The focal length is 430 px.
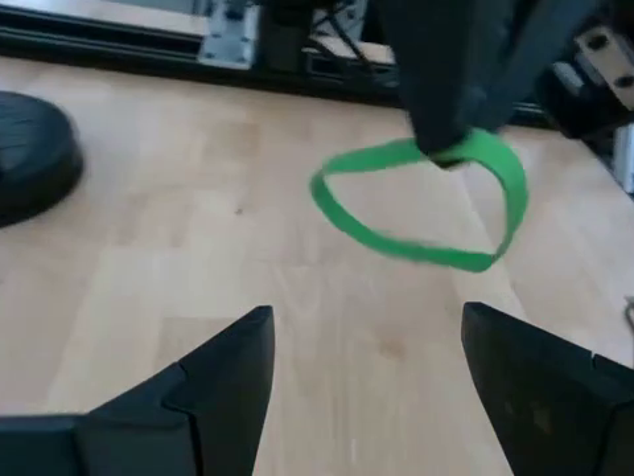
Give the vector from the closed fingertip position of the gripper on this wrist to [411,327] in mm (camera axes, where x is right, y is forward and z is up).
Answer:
(47, 159, -36)

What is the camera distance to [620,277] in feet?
1.10

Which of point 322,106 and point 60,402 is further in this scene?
point 322,106

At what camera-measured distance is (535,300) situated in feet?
0.99

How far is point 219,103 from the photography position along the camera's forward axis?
0.42 metres

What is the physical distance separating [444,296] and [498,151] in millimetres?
221

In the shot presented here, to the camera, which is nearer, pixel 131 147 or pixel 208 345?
pixel 208 345

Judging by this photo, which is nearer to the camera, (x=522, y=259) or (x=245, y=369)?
(x=245, y=369)

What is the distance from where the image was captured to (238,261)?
0.931 feet

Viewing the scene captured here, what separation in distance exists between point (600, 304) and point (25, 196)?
40.3cm

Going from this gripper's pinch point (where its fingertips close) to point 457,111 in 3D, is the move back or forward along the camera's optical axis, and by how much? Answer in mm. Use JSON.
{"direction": "back", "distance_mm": 26}

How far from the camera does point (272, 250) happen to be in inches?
11.62

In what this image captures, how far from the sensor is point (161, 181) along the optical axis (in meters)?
0.33

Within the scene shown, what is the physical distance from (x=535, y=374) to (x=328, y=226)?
0.825ft

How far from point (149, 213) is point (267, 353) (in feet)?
0.78

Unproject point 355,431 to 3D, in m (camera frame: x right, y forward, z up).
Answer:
(0.020, 0.217, -0.099)

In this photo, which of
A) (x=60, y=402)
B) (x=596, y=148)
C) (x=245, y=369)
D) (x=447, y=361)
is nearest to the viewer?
(x=245, y=369)

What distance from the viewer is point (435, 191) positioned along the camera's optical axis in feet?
1.23

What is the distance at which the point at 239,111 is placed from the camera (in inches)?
16.33

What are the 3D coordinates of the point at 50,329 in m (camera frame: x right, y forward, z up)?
(-0.143, 0.230, -0.049)

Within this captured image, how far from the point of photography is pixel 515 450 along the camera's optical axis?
82 millimetres

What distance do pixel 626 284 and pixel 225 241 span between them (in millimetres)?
311

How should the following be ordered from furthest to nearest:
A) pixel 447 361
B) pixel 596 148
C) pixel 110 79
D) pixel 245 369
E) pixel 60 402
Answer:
pixel 596 148 → pixel 110 79 → pixel 447 361 → pixel 60 402 → pixel 245 369

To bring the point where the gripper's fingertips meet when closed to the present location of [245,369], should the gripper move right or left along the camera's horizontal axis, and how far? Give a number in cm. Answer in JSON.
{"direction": "left", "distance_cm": 2.6}

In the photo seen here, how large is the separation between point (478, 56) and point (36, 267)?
0.878 ft

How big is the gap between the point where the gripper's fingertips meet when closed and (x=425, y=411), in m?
0.15

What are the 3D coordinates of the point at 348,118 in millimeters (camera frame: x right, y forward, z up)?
(32, 438, 122)
